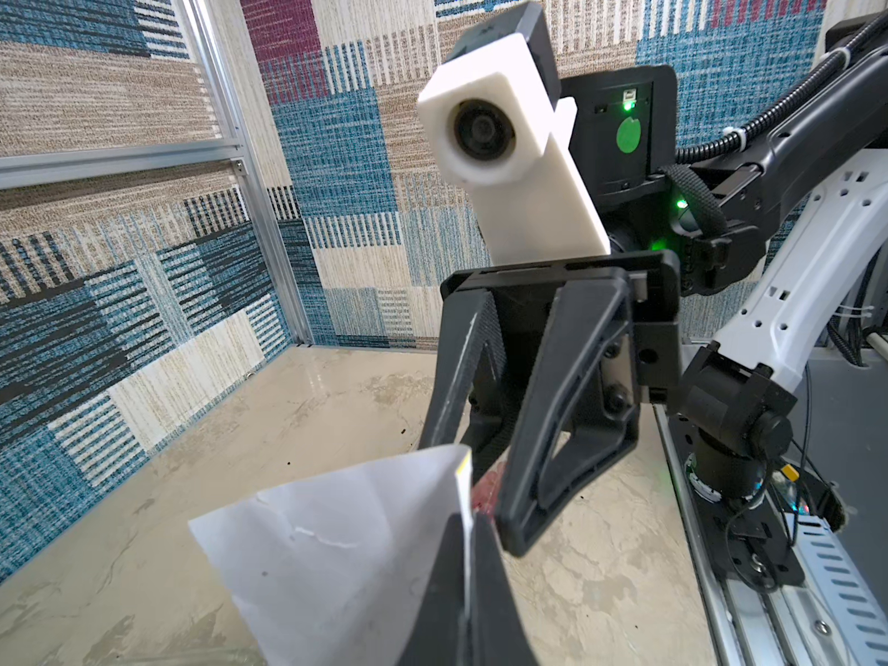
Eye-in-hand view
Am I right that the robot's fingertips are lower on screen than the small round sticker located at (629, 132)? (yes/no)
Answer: Yes.
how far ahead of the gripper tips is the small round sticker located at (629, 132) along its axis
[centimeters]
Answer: It's 15.7 cm.
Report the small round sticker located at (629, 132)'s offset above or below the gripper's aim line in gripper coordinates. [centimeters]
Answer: You'd move 8.3 cm up.
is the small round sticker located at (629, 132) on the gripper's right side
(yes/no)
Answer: yes
